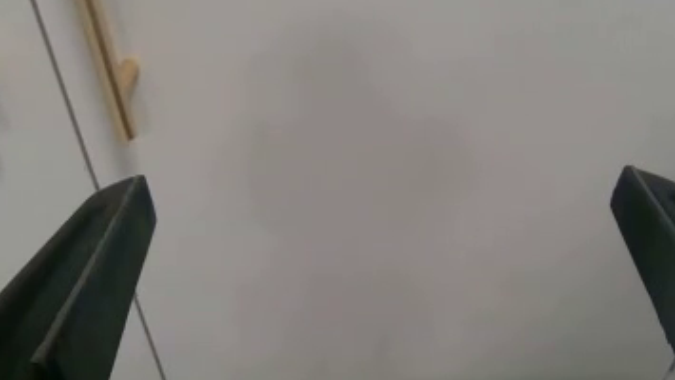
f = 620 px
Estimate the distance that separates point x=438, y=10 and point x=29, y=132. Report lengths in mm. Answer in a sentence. Between point x=438, y=10 and point x=29, y=132, the distance is 226 millimetres.
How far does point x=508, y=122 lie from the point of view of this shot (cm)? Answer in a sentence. From the viewpoint of this photo, point x=508, y=122 is 33.1 centimetres away.
